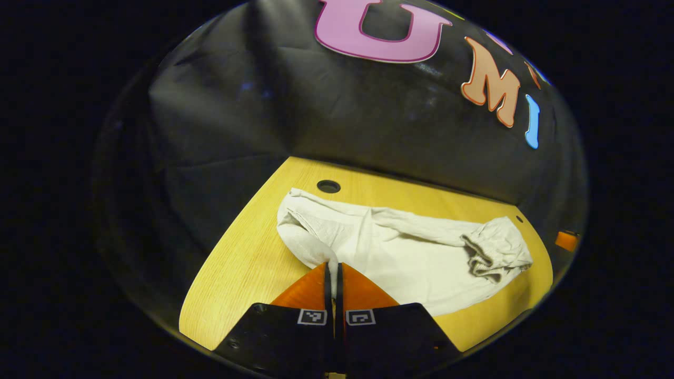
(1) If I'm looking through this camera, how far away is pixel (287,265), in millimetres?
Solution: 193 mm from the camera.
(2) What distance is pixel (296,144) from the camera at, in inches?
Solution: Looks like 17.0 in.
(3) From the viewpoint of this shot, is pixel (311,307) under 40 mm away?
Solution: No
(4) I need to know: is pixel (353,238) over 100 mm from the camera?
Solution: Yes
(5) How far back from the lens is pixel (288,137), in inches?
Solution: About 16.3 in from the camera.
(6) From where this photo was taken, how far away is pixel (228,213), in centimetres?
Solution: Somewhere near 47.1 cm.
